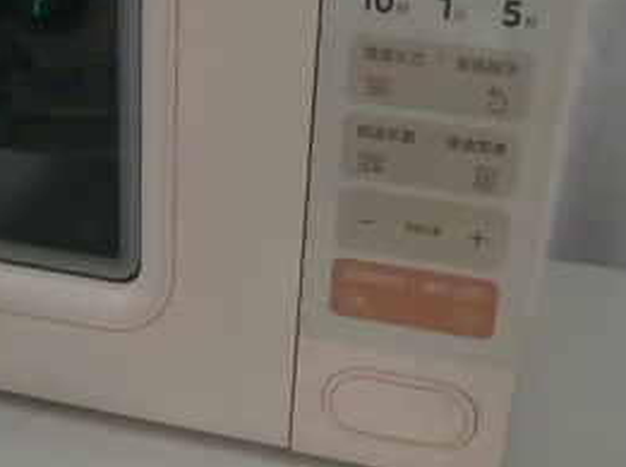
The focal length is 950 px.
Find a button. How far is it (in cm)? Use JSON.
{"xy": [384, 405], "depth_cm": 35.4}
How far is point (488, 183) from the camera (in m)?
0.32
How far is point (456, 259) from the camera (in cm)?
32.7
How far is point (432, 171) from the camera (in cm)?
31.7
